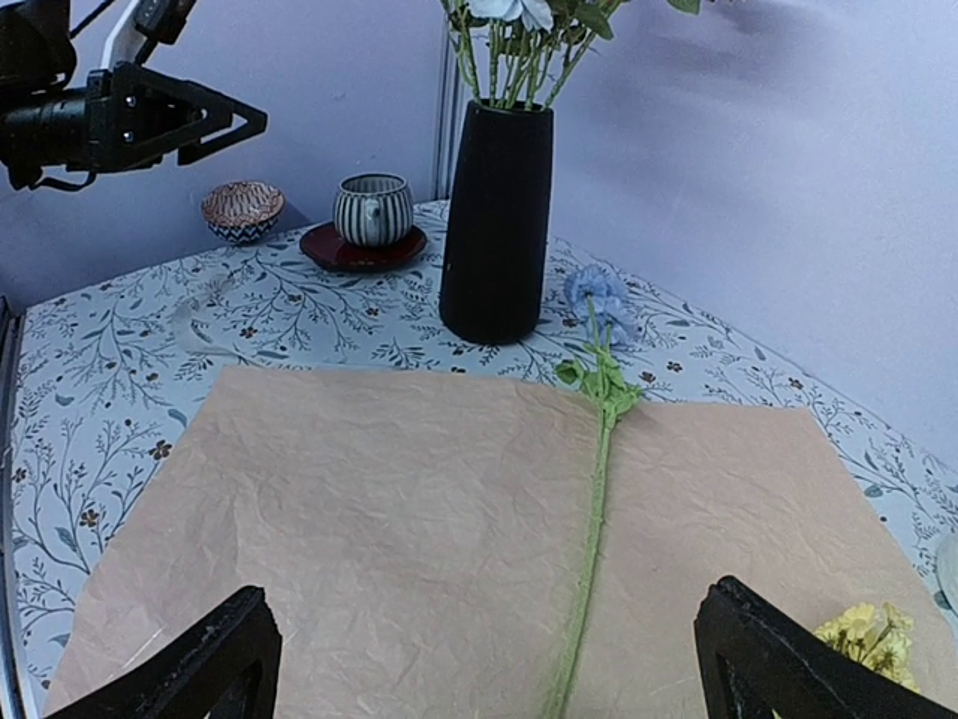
If the robot picked up the black vase and set it down at the small patterned bowl located at 241,210, would the object move farther from the camera or closer to the camera? farther
Left or right: which way does the black vase travel to reach the small patterned bowl located at 241,210 in this shot? left
If the red saucer located at 321,243 stays put, which way does the black vase go to reach it, right or left? left
If the striped cup located at 374,202 had to go to where the red saucer located at 321,243 is, what would the move be in the camera's left/right, up/down and forward/back directions? left by 7.7 cm, down by 3.5 cm and forward by 4.4 cm
Is the striped cup too wide to fit between gripper fingers opened all the way to 22 cm? Return a boolean. false
Is the black vase narrow enough for the robot's fingers, which open to 15 cm? Return a boolean. true
